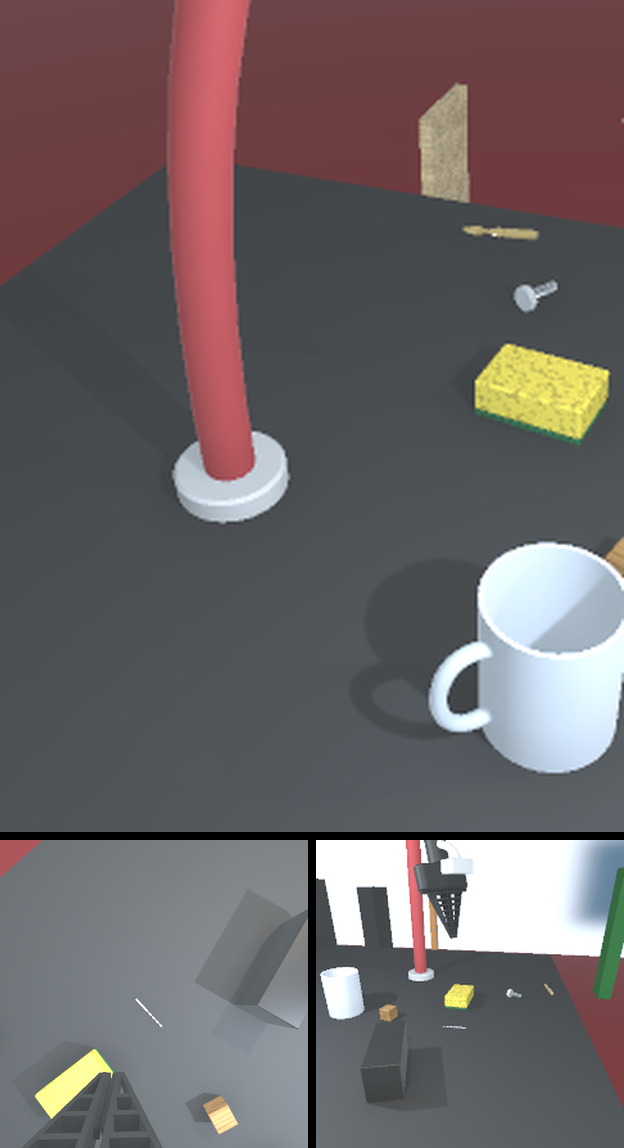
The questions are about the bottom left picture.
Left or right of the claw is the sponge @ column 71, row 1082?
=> Left
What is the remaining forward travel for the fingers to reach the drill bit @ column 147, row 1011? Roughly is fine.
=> 20 centimetres
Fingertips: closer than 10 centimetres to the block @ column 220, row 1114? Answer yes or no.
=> No
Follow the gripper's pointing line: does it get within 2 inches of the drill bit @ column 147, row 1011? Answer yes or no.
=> Yes
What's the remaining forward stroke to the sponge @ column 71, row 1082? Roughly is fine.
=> 15 centimetres
